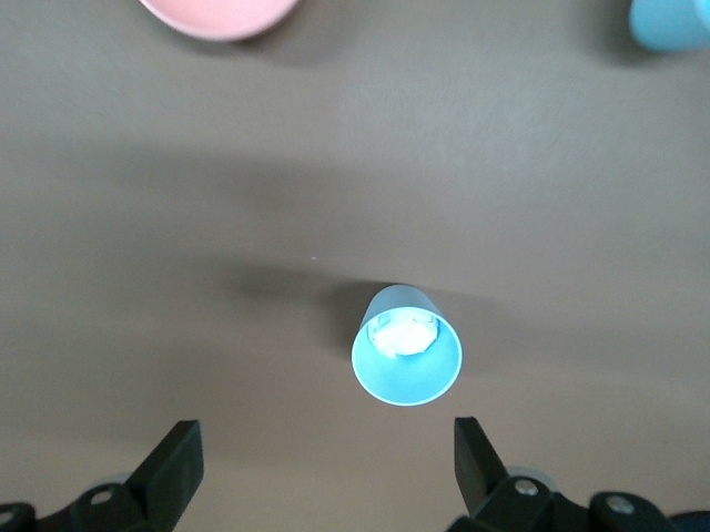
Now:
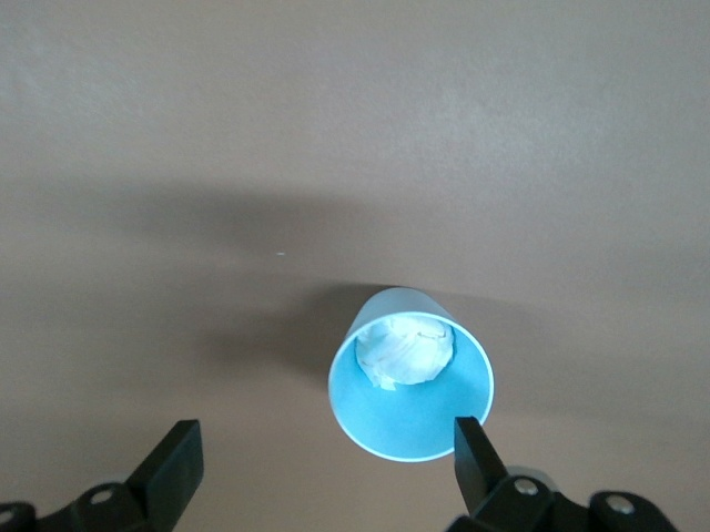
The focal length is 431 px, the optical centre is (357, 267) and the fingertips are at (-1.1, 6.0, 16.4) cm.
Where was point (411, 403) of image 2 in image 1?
[406, 368]
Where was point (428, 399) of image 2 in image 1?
[418, 365]
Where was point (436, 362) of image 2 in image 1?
[425, 340]
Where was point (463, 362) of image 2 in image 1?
[443, 341]
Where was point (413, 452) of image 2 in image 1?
[407, 396]
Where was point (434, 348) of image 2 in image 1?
[423, 330]
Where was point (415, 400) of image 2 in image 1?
[409, 366]
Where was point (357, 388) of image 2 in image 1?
[368, 355]
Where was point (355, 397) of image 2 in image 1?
[367, 361]
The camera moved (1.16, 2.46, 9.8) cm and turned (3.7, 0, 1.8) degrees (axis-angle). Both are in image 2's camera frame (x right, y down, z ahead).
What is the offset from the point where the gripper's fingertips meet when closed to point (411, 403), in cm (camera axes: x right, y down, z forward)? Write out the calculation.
Same point in image 1: (406, 368)
Lens distortion: small
Corrected for the turn = (406, 368) rotated by (-3.7, 0, -1.8) degrees = (410, 396)
Shift in y = 396 - 403 = -7 px, too small to triangulate
Estimated depth ~ 24.2 cm
Right of the camera = (x - centre x) * depth / focal length = (411 - 357) * 24.2 / 431 = 3.0 cm
Down from the camera = (y - centre y) * depth / focal length = (403 - 267) * 24.2 / 431 = 7.6 cm
From the fingertips = (right, down, depth) - fingertips = (3.0, 7.6, 24.2) - (-1.1, 6.0, 16.4) = (4.1, 1.6, 7.8) cm
Between the fingers? no
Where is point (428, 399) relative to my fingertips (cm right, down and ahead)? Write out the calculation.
Same point in image 1: (418, 365)
Lens distortion: small
Corrected for the turn = (418, 365) rotated by (-3.7, 0, -1.8) degrees = (423, 393)
Shift in y = 393 - 399 = -6 px, too small to triangulate
Estimated depth ~ 23.9 cm
Right of the camera = (x - centre x) * depth / focal length = (428 - 357) * 23.9 / 431 = 3.9 cm
Down from the camera = (y - centre y) * depth / focal length = (399 - 267) * 23.9 / 431 = 7.3 cm
From the fingertips = (right, down, depth) - fingertips = (3.9, 7.3, 23.9) - (-1.1, 6.0, 16.4) = (5.0, 1.3, 7.5) cm
Between the fingers? no
